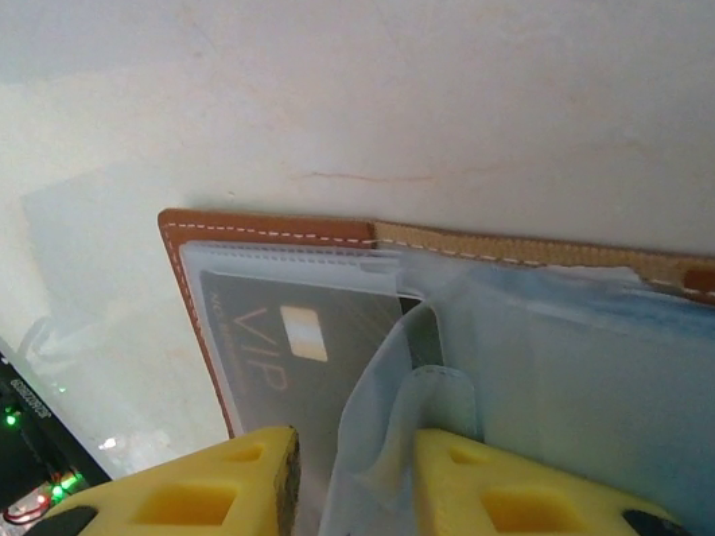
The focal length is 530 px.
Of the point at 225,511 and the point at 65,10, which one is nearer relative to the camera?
the point at 225,511

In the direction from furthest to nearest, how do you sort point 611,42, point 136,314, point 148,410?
1. point 148,410
2. point 136,314
3. point 611,42

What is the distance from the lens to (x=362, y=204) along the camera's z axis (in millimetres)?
87

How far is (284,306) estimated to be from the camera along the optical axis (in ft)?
0.35

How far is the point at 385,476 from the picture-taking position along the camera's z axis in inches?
3.60

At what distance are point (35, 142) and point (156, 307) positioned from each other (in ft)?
0.22

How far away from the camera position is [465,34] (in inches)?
2.55

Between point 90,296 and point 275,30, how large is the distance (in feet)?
0.49

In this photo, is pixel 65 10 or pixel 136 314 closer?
pixel 65 10

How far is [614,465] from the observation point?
0.07m

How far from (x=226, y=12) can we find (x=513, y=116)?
54 millimetres

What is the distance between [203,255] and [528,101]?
0.08 metres

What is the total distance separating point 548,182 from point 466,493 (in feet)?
0.13

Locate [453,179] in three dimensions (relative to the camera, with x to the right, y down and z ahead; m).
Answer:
(0.013, -0.012, 0.074)

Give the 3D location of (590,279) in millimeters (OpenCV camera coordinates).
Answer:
(30, 1, 67)

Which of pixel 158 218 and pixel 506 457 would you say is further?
pixel 158 218

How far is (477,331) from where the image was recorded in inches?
3.10

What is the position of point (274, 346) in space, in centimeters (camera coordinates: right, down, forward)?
(-1.8, 1.7, 11.5)

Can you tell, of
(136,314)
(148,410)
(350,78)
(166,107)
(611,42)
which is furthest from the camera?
(148,410)

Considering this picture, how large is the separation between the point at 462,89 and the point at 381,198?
0.02 meters

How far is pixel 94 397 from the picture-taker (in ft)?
0.84

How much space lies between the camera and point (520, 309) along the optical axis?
7.3cm

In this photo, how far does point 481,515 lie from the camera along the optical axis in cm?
6.4
